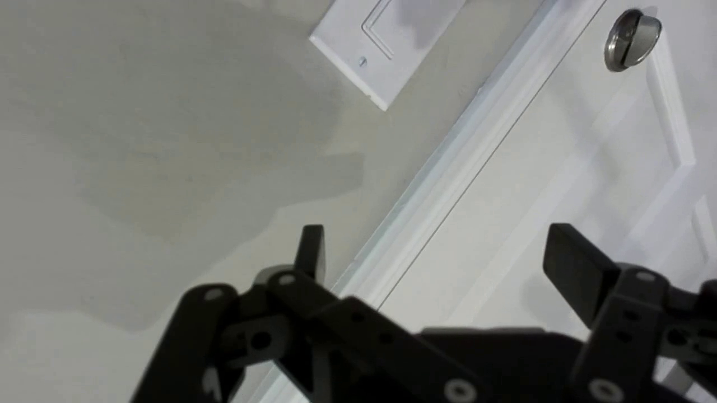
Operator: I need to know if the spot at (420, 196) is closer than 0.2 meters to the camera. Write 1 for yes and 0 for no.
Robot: 0
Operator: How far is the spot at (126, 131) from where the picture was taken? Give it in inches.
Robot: The spot at (126, 131) sits 9.1 inches from the camera.
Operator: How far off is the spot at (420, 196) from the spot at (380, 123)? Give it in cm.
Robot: Between the spot at (380, 123) and the spot at (420, 196), the distance is 8.0 centimeters.
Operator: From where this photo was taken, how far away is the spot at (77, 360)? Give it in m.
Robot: The camera sees the spot at (77, 360) at a depth of 0.268 meters.
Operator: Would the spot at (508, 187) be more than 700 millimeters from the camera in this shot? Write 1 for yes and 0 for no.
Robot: 0
